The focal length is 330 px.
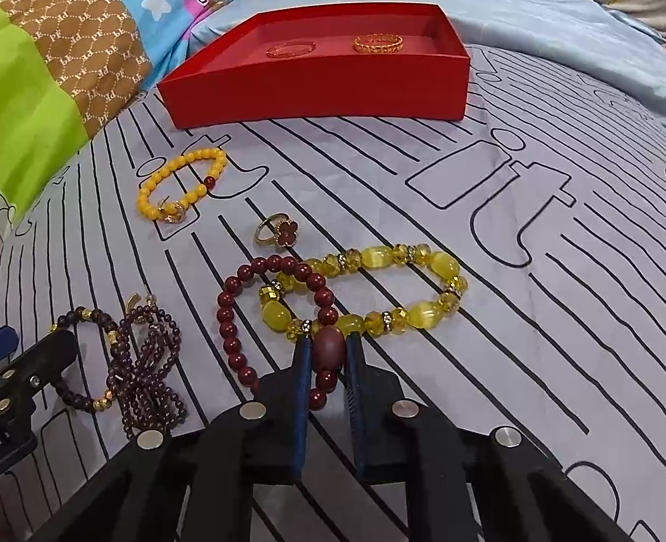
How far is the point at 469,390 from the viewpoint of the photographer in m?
0.114

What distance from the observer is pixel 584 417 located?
96 mm

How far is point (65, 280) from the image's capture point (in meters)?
0.172

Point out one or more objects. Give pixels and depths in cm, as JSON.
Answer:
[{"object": "grey striped bedsheet", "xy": [516, 246], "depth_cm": 14.6}]

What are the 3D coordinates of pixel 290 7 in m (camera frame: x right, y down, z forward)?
(-0.062, -0.396, 0.387)

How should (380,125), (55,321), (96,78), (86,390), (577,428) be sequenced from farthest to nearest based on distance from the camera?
1. (96,78)
2. (380,125)
3. (55,321)
4. (86,390)
5. (577,428)

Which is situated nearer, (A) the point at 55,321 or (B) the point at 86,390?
(B) the point at 86,390

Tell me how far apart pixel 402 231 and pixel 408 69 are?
0.378 feet

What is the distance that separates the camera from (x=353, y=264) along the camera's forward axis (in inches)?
5.87

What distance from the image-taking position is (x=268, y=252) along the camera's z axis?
0.164 meters

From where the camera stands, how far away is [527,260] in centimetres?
14.1

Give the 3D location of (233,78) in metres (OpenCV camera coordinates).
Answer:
(-0.073, -0.141, 0.209)

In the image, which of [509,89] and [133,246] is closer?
[133,246]

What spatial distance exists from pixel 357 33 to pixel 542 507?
1.551ft

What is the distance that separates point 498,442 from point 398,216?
0.123 meters

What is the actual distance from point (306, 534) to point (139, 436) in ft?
0.225

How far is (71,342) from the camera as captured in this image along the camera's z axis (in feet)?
0.420

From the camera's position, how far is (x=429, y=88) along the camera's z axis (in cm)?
19.4
